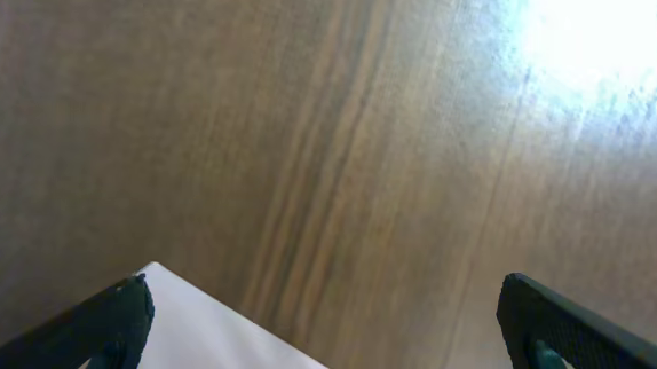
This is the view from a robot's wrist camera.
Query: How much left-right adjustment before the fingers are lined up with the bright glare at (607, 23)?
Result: Right: 13.4 cm
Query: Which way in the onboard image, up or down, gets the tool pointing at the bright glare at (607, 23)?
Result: Up
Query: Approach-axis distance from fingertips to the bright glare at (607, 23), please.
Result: Approx. 11.6 cm
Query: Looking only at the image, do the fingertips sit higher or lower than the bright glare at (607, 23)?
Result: Lower
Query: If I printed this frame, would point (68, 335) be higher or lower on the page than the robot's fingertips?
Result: Lower
